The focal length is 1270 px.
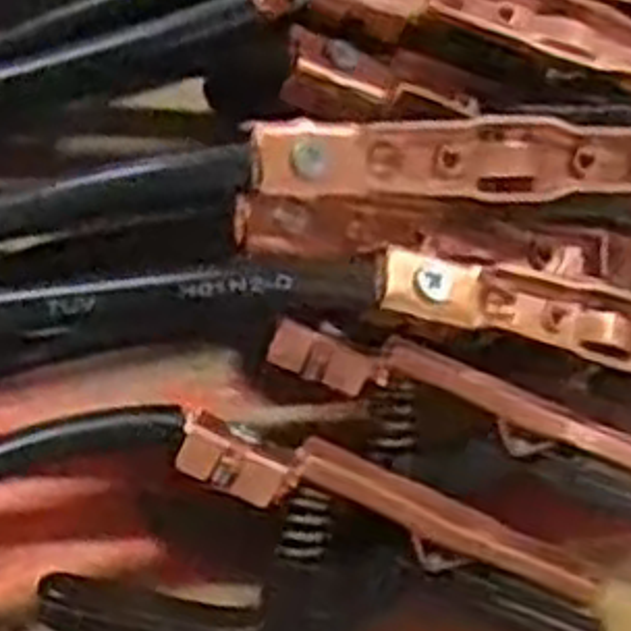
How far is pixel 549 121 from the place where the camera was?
0.28m

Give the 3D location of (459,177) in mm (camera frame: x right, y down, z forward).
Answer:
(30, -28, 272)

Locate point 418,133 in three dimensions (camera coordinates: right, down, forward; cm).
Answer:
(2.1, -3.7, 26.6)

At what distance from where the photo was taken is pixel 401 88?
0.29m

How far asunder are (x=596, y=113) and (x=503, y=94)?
2.1 cm

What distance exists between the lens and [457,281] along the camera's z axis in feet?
0.88

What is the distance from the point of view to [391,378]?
278 millimetres

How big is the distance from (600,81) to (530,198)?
4.0 cm

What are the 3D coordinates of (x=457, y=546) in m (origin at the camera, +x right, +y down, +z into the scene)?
(0.030, 0.049, 0.267)

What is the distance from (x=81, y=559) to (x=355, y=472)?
69mm

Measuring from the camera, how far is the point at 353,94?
0.935ft

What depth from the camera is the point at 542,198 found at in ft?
0.93

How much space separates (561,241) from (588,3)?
5.5cm

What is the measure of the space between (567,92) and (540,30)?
0.60 inches

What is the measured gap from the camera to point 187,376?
31.0 cm

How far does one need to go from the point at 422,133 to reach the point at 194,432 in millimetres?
77

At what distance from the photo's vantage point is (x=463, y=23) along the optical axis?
11.71 inches

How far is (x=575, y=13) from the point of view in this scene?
30.7 centimetres
